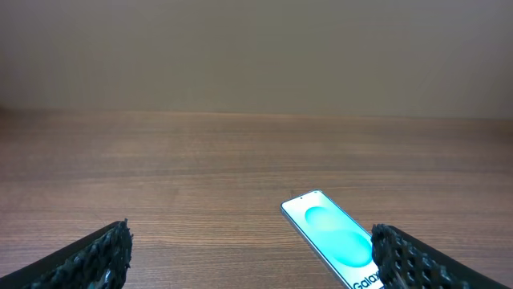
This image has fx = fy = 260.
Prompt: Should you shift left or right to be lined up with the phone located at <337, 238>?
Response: right

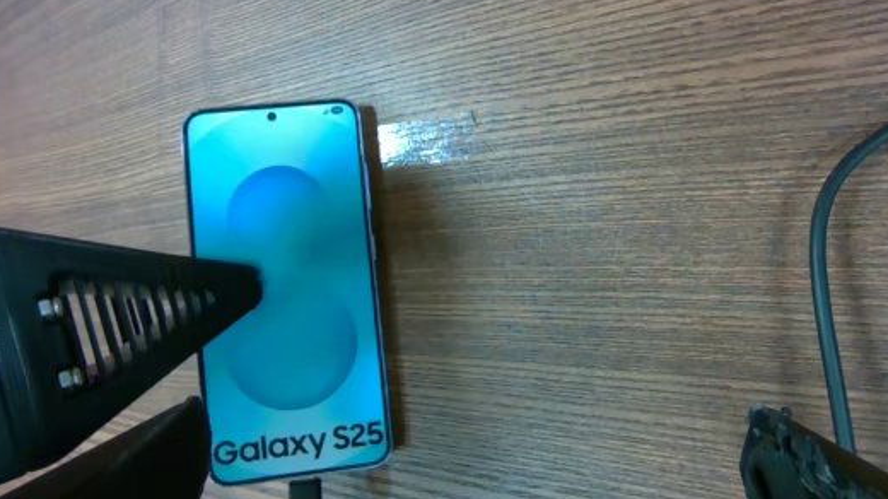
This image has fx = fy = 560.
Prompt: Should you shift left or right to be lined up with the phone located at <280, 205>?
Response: left

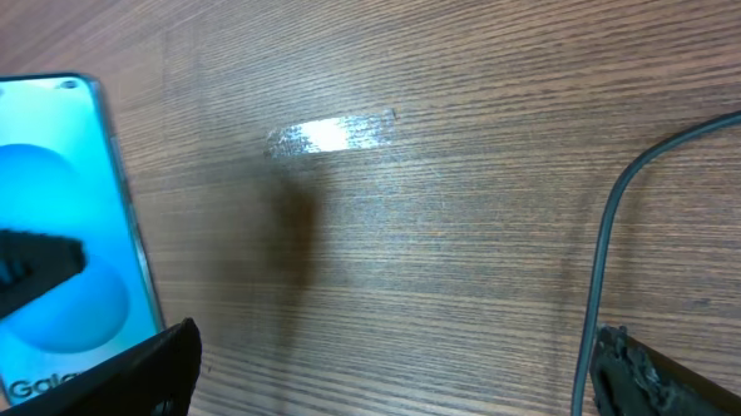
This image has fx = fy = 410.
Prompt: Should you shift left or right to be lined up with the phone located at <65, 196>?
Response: left

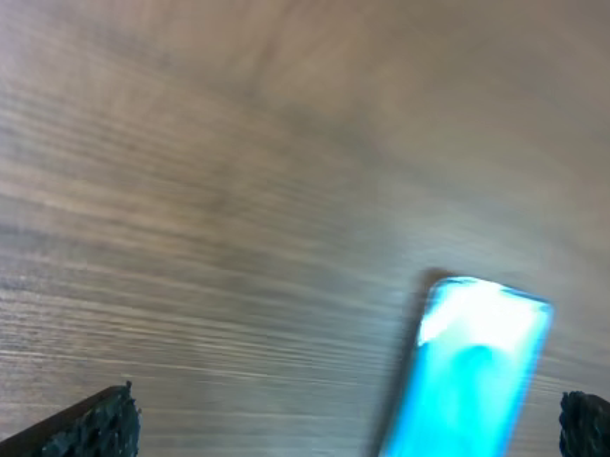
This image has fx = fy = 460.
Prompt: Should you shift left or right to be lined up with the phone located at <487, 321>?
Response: right

